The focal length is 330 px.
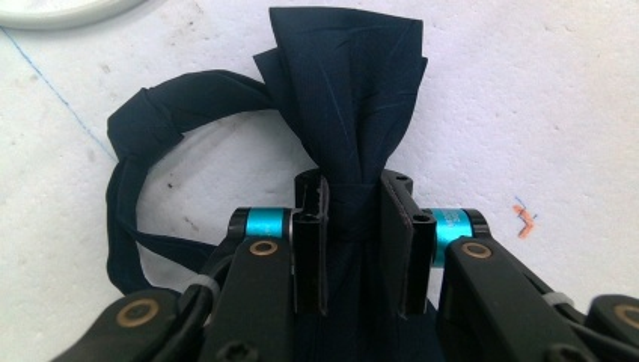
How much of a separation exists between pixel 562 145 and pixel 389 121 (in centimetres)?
7.4

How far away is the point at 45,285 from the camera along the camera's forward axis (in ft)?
0.369

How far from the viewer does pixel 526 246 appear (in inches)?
4.36

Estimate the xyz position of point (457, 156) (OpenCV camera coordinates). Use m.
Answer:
(0.049, -0.009, 0.116)

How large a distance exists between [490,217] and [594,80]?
65 millimetres

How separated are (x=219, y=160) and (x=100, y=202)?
0.045 m

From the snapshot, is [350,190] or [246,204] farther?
[246,204]

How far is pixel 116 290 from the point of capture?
0.112 meters

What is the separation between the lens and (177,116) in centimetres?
10.6

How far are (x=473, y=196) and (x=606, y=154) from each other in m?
0.050

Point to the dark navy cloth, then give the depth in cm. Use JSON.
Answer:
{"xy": [347, 97], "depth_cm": 8.1}

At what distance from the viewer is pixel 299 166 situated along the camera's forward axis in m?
0.116

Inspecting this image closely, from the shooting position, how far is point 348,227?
3.31 inches

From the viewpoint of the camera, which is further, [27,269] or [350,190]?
[27,269]

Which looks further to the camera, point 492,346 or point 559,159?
point 559,159

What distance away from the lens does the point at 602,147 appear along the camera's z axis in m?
0.115

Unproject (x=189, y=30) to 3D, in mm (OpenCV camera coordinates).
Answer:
(-50, -58, 125)

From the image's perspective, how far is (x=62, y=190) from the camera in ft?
0.384
